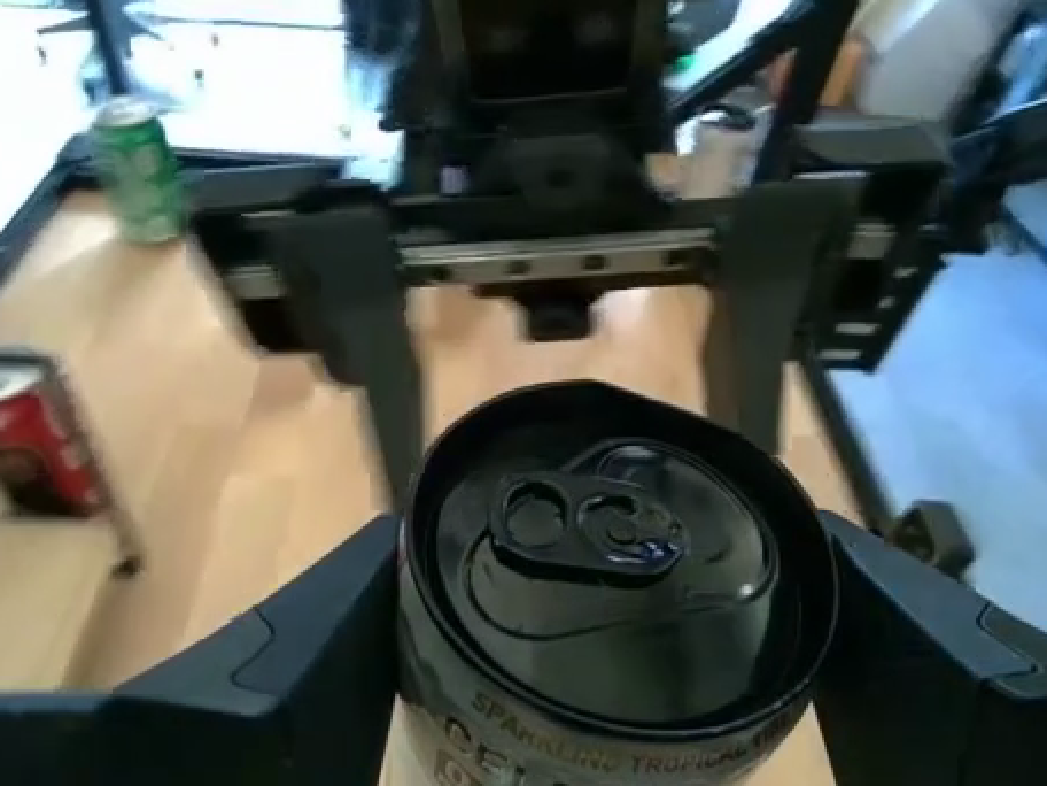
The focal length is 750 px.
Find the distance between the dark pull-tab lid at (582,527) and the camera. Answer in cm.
8.8 cm
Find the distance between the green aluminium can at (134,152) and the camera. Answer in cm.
64.0 cm
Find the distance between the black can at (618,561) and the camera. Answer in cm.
8.4 cm
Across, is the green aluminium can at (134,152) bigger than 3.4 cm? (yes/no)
yes
